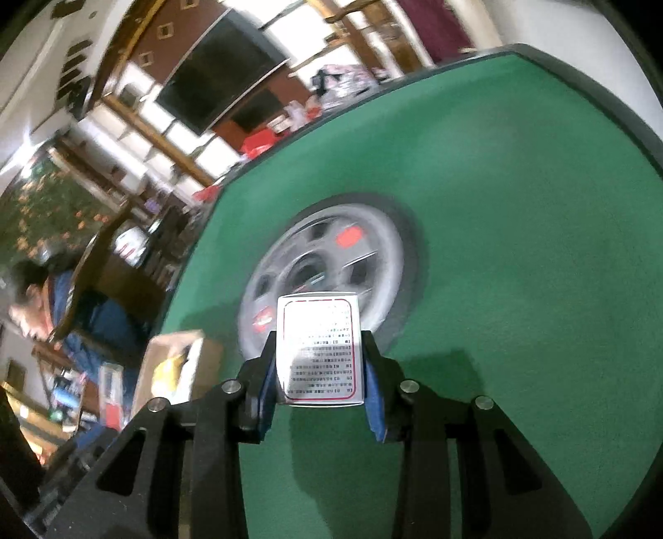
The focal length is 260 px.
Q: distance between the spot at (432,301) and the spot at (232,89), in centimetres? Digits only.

226.9

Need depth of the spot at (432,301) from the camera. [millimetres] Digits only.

172

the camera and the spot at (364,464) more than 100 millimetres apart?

Yes.

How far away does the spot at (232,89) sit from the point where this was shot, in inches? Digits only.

64.4

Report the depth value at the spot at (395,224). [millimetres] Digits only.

231

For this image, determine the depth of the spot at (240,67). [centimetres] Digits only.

145.6

